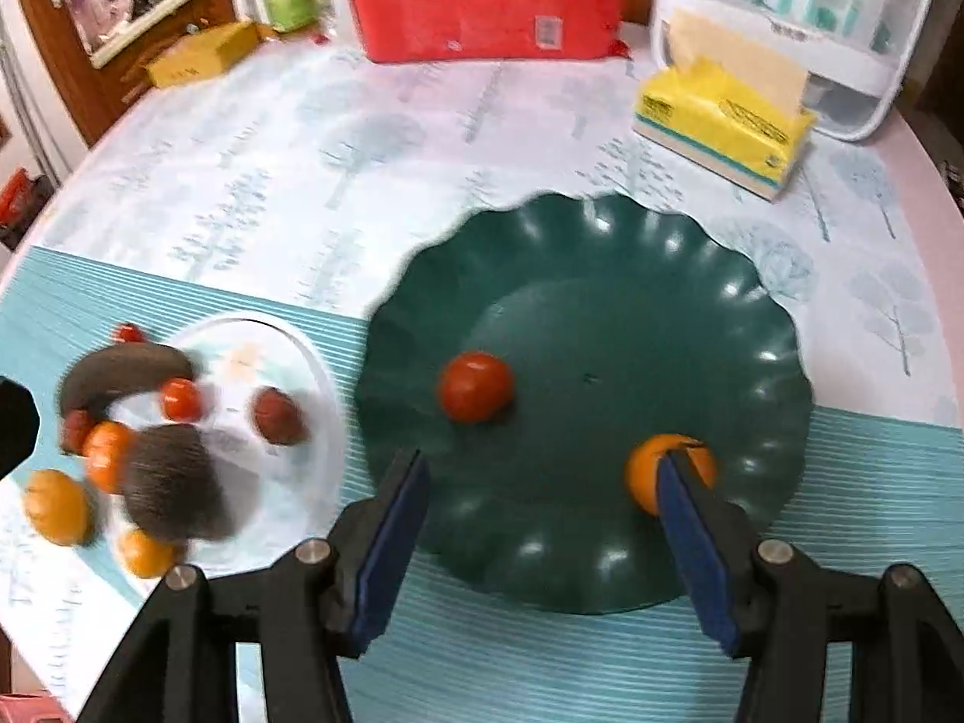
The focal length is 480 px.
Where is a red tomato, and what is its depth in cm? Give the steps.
Position in the image: (477, 382)
Opposite edges: (438, 387), (514, 387)
Apparent span = 514 − 438 = 76 px
Actual span ≈ 3.7 cm
Distance from the camera = focal length × actual span / apparent span = 480 × 3.7 / 76 = 23.4 cm
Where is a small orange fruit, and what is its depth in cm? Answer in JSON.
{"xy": [641, 466], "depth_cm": 20.0}
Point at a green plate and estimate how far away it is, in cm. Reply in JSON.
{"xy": [628, 326], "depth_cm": 26.6}
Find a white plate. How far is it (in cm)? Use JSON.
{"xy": [278, 491], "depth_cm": 21.7}
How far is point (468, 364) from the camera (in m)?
0.23
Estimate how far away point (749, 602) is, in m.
0.07
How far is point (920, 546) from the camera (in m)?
0.20
